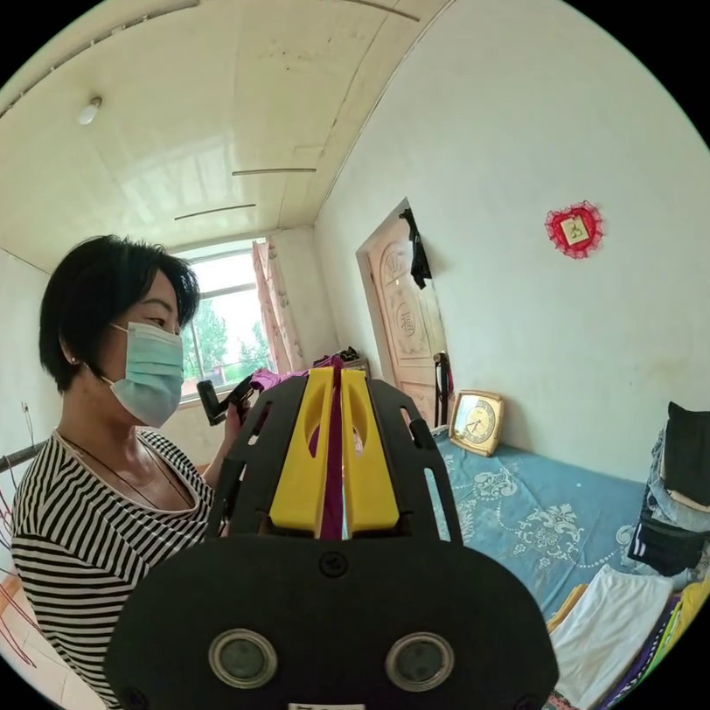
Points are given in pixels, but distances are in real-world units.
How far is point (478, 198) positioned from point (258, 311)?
336.9cm

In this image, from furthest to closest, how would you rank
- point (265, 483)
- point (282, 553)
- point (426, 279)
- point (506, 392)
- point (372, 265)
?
1. point (372, 265)
2. point (426, 279)
3. point (506, 392)
4. point (265, 483)
5. point (282, 553)

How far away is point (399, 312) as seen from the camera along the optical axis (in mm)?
2467

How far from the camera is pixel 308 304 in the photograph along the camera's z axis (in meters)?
3.714

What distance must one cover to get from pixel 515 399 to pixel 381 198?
198.8 cm

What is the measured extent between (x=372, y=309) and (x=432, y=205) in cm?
143.1

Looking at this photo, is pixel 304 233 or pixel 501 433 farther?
pixel 304 233

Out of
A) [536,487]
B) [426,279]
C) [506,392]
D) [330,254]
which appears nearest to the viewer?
[536,487]

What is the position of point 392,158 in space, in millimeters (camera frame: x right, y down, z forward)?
(345, -1674, 1736)

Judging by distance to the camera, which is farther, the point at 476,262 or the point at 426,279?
the point at 426,279

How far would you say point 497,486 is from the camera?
104.5 centimetres

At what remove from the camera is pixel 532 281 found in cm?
110.2

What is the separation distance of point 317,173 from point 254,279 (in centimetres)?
194.8

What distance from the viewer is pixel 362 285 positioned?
2.850 metres

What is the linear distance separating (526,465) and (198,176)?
11.881 ft

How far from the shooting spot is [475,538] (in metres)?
0.771

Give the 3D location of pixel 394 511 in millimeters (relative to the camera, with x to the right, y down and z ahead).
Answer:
(12, 43, 59)

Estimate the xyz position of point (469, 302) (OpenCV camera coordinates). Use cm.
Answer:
(76.1, -35.4, 154.2)

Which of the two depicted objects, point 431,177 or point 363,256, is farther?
point 363,256

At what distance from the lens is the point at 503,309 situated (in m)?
1.314

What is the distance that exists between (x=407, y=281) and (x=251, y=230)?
268.1 cm

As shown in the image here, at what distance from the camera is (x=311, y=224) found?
367.7 centimetres

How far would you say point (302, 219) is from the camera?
346.2 centimetres
